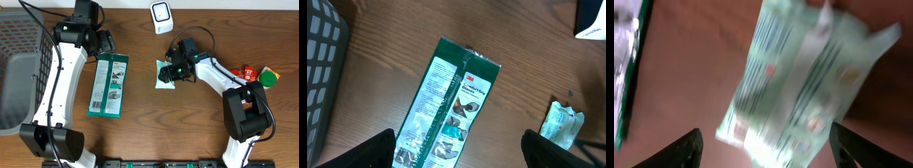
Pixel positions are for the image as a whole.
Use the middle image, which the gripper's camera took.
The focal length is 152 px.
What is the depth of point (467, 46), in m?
0.318
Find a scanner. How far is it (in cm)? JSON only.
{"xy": [592, 23], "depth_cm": 28.8}
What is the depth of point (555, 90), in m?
0.338
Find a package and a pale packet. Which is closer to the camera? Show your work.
Package: at (446, 116), depth: about 30.5 cm
Pale packet: at (561, 123), depth: about 33.7 cm
Comparison: 30.5 < 33.7
Answer: package
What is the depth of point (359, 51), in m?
0.302
